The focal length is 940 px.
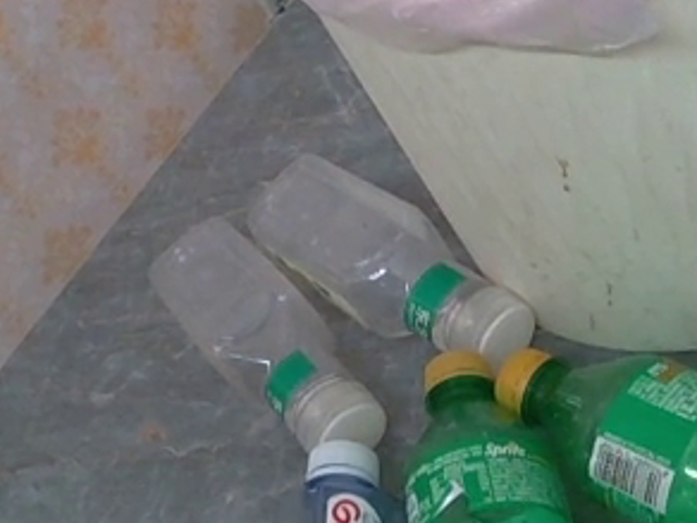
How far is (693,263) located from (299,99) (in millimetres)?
393

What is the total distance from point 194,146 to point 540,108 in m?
0.45

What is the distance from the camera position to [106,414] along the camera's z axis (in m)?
0.55

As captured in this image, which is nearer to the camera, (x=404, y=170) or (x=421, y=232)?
(x=421, y=232)

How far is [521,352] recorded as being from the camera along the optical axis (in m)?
0.40

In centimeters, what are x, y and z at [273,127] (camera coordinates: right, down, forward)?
(-5.6, -9.8, 68.5)

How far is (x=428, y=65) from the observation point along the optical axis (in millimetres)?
321

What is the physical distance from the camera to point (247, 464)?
1.568ft

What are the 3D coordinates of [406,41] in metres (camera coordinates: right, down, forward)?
(0.019, -0.072, 0.311)

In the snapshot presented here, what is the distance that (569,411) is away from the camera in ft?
1.19

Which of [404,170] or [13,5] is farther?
[13,5]

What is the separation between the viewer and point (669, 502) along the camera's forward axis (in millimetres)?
322

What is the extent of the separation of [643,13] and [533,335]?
210 mm

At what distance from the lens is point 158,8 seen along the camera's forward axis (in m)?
0.79

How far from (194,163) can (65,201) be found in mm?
122

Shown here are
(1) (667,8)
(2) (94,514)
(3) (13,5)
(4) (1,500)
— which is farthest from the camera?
(3) (13,5)

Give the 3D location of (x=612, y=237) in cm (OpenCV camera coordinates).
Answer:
(10.0, -0.9, 36.1)

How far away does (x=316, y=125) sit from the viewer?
663mm

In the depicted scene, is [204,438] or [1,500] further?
[1,500]

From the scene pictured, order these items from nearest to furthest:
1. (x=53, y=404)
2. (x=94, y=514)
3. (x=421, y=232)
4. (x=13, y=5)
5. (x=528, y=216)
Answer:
(x=528, y=216), (x=421, y=232), (x=94, y=514), (x=53, y=404), (x=13, y=5)

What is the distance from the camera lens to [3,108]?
69.4 cm

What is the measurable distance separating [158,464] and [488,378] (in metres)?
0.20

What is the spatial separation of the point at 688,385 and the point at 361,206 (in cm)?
19.9
